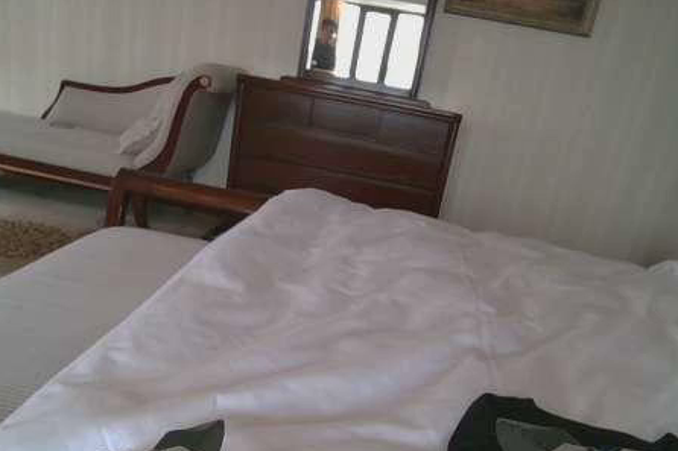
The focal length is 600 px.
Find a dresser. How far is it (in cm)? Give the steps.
Pixel: (368, 149)
Endpoints: (235, 129), (451, 158)
Size in the image = √((451 - 235)² + (158 - 129)²) = 218 px
True size ≈ 113.4 cm
Depth = focal length × true size / size in the image = 600 × 113.4 / 218 = 312.1 cm
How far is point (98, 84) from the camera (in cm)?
362.4
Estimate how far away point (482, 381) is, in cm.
76.7
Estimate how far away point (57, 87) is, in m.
3.650
